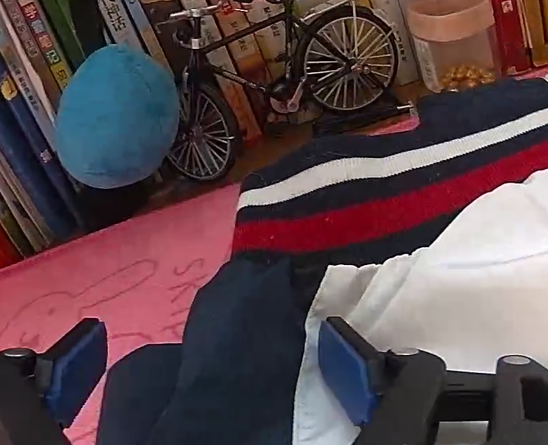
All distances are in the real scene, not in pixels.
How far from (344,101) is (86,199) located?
0.167 metres

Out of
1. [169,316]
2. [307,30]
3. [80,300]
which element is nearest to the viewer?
[169,316]

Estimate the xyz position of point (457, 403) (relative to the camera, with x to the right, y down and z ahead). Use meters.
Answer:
(0.035, 0.033, 0.087)

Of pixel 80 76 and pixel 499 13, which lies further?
pixel 499 13

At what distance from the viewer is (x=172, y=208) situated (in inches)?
11.37

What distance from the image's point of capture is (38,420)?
71 mm

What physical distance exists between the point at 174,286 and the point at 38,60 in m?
0.147

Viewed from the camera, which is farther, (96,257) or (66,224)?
(66,224)

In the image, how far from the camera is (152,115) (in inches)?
10.02

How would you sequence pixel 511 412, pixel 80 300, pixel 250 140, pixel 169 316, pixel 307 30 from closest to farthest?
pixel 511 412 → pixel 169 316 → pixel 80 300 → pixel 307 30 → pixel 250 140

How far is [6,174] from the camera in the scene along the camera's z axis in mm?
277

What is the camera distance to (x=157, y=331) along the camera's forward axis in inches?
8.33

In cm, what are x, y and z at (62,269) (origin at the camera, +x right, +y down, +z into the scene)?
(-11.9, 2.7, 27.3)

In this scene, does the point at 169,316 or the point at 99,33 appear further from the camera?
the point at 99,33

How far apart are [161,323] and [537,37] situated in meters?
0.278

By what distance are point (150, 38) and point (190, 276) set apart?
0.461 feet

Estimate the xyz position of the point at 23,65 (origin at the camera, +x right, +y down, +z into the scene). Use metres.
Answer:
(-0.139, -0.088, 0.253)

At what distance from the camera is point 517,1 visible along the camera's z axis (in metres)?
0.268

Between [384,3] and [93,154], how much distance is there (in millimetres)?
195

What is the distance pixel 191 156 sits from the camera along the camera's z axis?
30.2 cm

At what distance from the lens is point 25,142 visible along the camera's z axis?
0.275 meters

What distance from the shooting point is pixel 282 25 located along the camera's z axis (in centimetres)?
28.3

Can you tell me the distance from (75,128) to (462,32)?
224 mm
